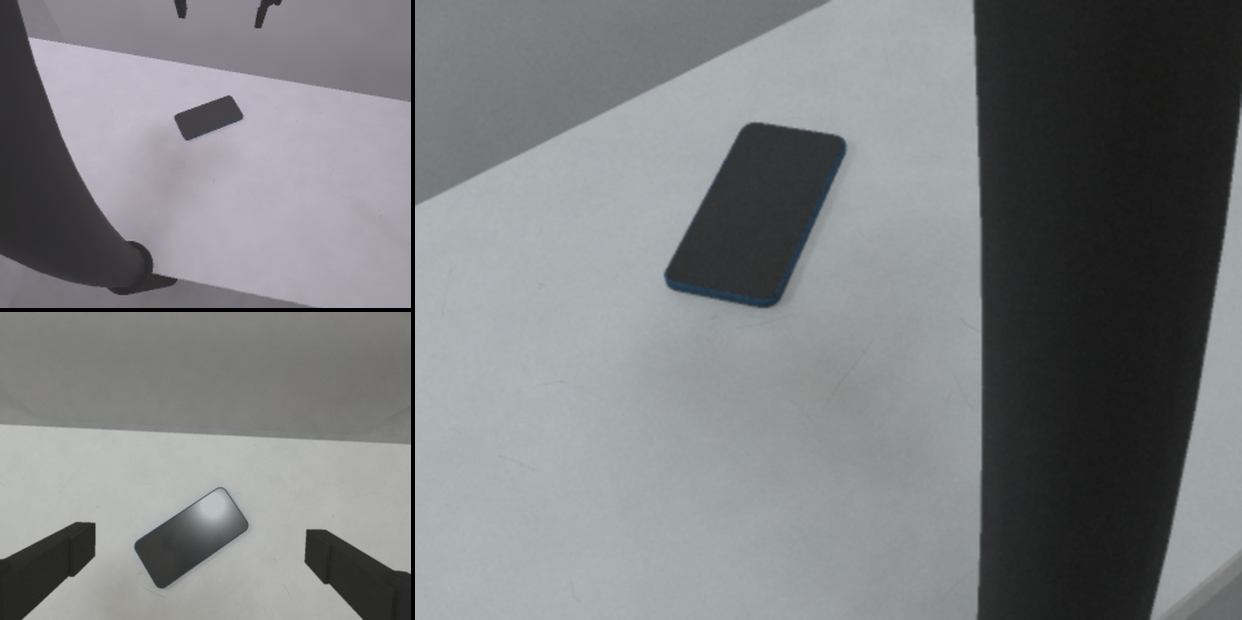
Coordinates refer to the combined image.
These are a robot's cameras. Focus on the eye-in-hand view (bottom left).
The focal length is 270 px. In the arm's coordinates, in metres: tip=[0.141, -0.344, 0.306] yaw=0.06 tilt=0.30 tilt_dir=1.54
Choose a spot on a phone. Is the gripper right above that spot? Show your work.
Phone: at (190, 537)
Where the gripper would land: (195, 536)
Offset right in the picture ≈ -0.007 m
Offset up in the picture ≈ -0.002 m
Picture right, in the arm's axes = (cos(yaw), sin(yaw)) = (cos(0.06), sin(0.06)) = (0.998, 0.060)
Picture up, in the arm's axes = (-sin(yaw), cos(yaw)) = (-0.060, 0.998)
Move = offset right × picture right + offset up × picture up = -0.007 × (0.998, 0.060) + (-0.002) × (-0.060, 0.998) = (-0.007, -0.002) m
Target = tip + move = (0.141, -0.344) + (-0.007, -0.002) = (0.134, -0.346) m
Distance to move = √((-0.007)² + (-0.002)²) = 0.007 m
Lined up (within 0.02 m)? 0.007 < 0.02, so yes
